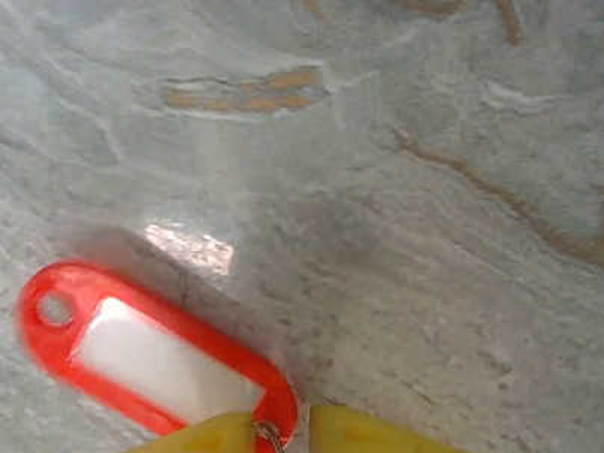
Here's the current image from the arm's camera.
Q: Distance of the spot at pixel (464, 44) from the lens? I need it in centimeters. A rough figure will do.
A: Around 7 cm
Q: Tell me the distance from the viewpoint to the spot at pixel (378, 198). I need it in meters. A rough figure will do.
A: Around 0.08 m
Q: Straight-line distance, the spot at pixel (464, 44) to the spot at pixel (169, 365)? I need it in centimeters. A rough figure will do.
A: Around 7 cm
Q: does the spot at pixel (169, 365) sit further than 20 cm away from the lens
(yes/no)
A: No
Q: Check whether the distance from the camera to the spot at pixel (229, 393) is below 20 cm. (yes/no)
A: Yes
